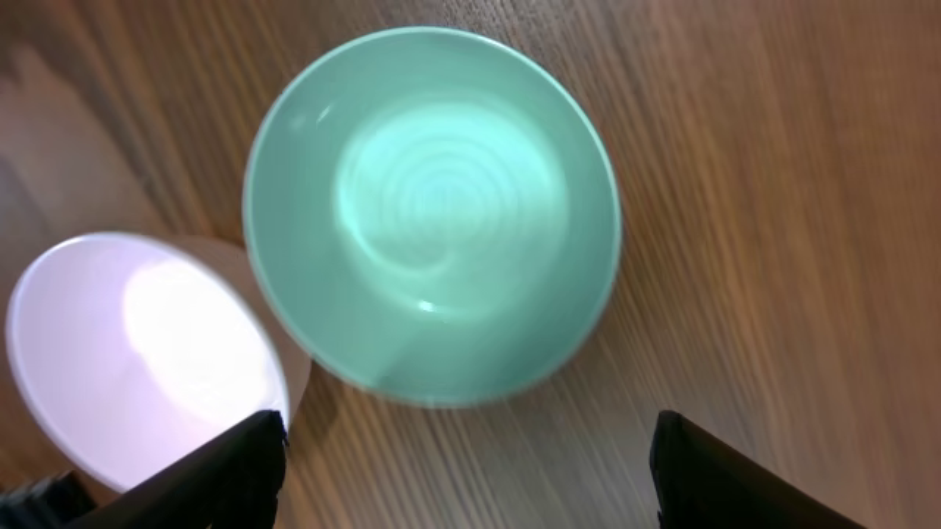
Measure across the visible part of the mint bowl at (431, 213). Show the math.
Physical size ~ 13.1 cm
Opposite edges: (367, 389), (498, 42)
Size in pixels = sqrt((498 - 367)**2 + (389 - 42)**2) = 371 px
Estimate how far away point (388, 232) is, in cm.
20.5
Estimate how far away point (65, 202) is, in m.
0.225
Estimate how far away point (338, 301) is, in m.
0.193
